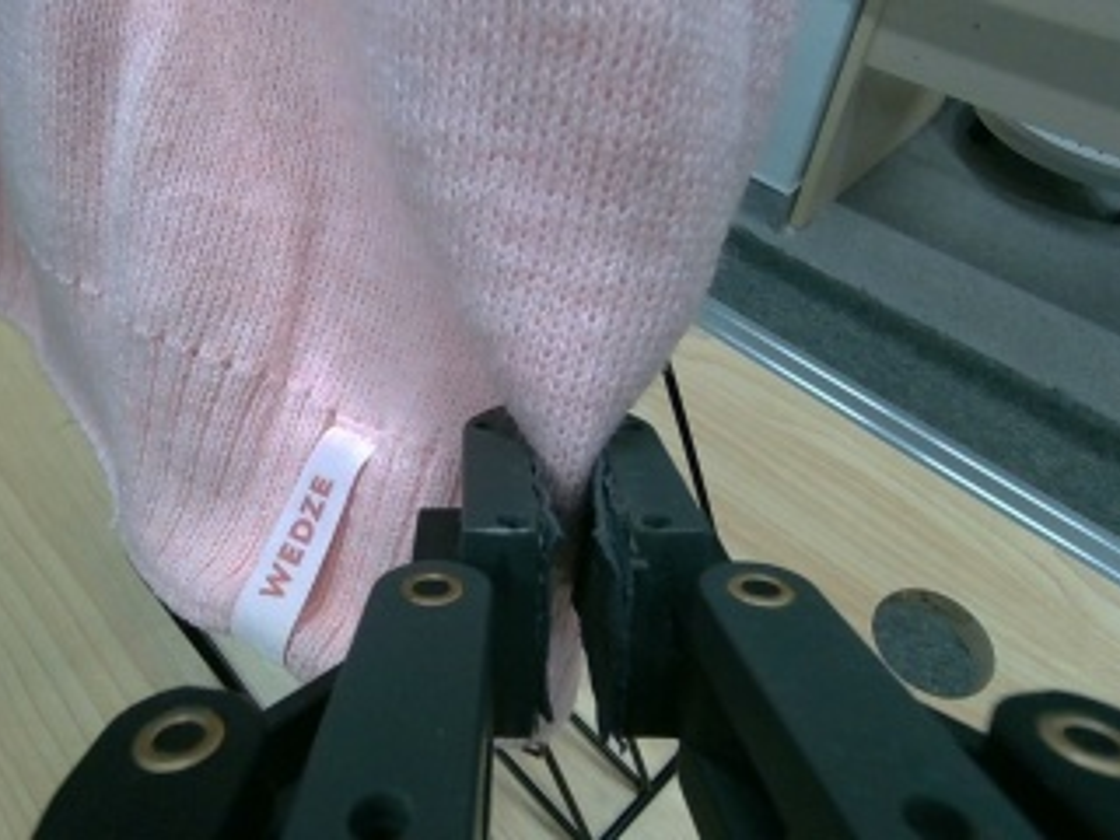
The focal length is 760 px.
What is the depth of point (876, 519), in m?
0.36
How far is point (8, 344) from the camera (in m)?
0.45
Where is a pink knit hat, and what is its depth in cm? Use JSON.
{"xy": [348, 218], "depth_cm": 11.4}
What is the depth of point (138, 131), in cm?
11.2
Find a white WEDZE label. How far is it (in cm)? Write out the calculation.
Position in the image: (281, 582)
Endpoints: (274, 529), (326, 551)
Span in the image = √((326 − 274)² + (551 − 529)²) = 56 px
Physical span ≈ 1.0 cm
Depth = focal length × physical span ÷ span in the image = 760 × 1.0 ÷ 56 = 13.6 cm
